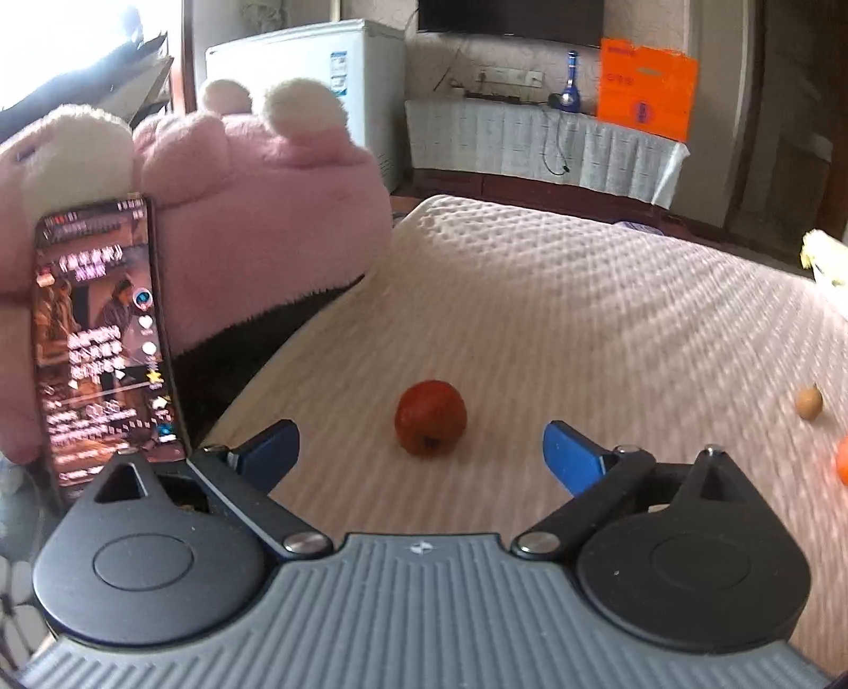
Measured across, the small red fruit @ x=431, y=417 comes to 0.033 metres.
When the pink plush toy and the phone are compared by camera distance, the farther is the pink plush toy.
